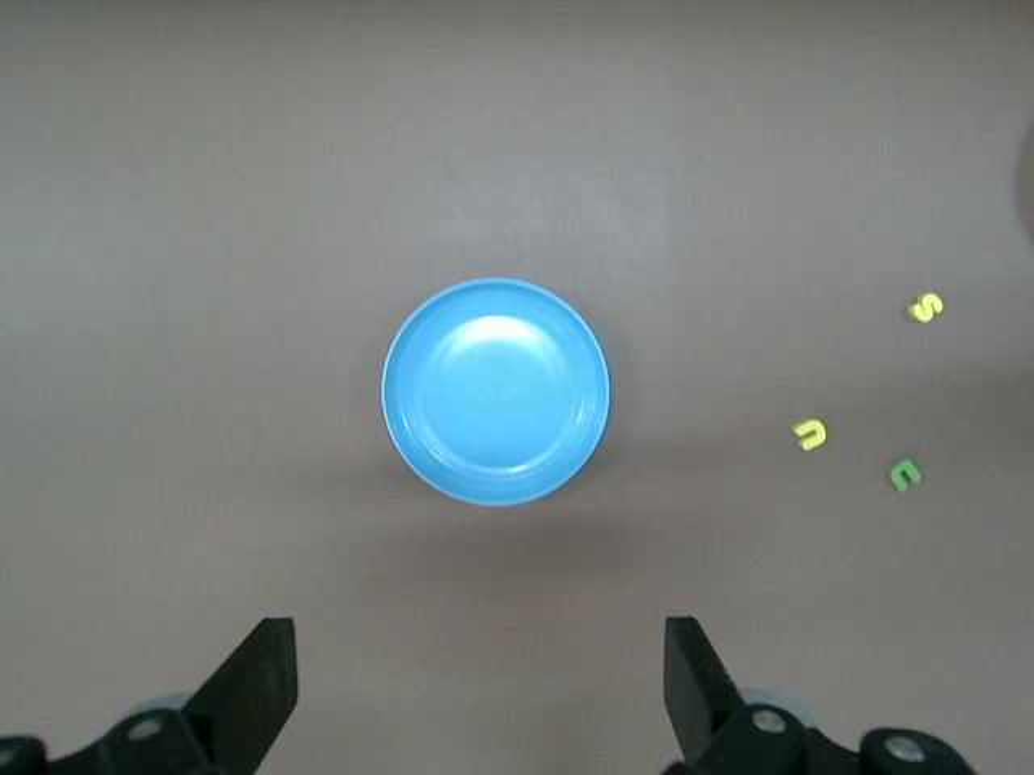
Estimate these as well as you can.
- the blue plate at (495, 394) measured width: 19.9 cm
